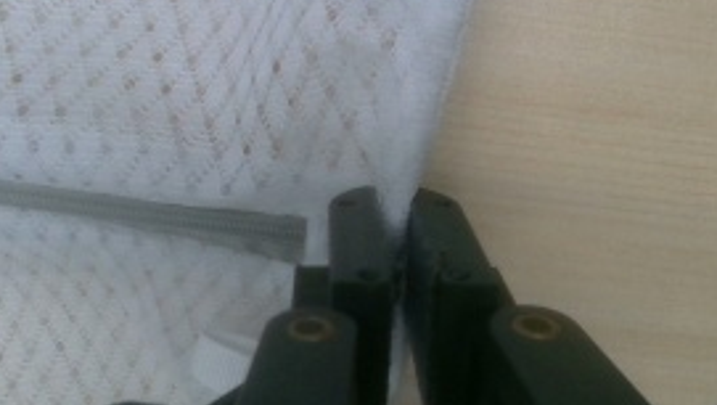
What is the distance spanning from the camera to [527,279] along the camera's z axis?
0.139 meters

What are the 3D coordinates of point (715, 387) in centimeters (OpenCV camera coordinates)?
(8.6, 4.5, 14.2)

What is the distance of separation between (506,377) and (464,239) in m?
0.025

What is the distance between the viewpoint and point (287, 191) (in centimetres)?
10.6

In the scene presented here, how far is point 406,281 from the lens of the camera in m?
0.092

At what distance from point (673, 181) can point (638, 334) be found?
37mm

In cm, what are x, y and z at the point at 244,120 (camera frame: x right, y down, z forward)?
(-2.1, -1.5, 10.4)

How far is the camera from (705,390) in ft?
0.468

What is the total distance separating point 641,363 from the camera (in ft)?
0.465

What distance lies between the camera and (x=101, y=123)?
0.366 ft

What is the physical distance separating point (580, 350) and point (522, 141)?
0.077m

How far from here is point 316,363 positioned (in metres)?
0.063

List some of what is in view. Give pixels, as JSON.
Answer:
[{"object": "mesh bag", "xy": [104, 46]}]

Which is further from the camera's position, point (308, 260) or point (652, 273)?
point (652, 273)

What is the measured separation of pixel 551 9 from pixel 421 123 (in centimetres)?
5.1

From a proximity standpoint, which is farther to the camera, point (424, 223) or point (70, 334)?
point (70, 334)

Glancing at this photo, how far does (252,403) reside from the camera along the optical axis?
57 mm

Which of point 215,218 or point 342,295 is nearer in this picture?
point 342,295
